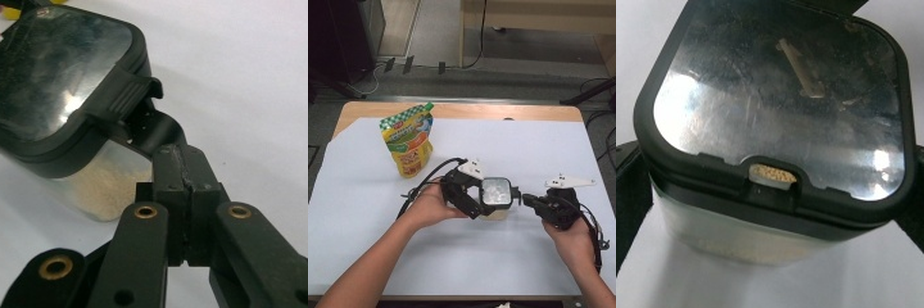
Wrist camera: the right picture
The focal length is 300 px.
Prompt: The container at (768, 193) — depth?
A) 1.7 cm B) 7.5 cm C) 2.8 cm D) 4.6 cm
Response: B) 7.5 cm

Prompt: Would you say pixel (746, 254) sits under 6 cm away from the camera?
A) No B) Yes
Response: A) No

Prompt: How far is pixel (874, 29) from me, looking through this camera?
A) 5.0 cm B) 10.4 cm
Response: B) 10.4 cm

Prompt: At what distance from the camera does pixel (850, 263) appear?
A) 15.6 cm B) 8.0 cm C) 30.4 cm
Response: A) 15.6 cm

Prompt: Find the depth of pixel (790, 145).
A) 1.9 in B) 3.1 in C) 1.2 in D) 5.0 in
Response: B) 3.1 in

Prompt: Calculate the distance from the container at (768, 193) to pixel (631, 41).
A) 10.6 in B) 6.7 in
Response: B) 6.7 in

